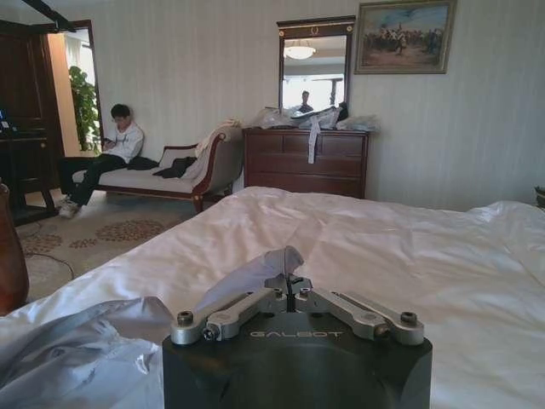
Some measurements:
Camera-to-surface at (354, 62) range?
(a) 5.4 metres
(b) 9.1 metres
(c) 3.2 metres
(c)
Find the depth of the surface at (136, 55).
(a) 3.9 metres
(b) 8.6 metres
(a)
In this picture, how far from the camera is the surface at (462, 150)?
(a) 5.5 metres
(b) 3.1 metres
(b)
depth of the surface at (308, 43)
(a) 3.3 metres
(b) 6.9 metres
(a)
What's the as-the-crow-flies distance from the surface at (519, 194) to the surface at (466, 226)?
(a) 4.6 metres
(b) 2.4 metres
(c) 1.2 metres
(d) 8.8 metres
(b)
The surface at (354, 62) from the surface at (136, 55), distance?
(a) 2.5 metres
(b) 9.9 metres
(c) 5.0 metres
(a)
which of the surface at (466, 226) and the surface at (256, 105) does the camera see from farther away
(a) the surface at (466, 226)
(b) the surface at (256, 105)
(b)
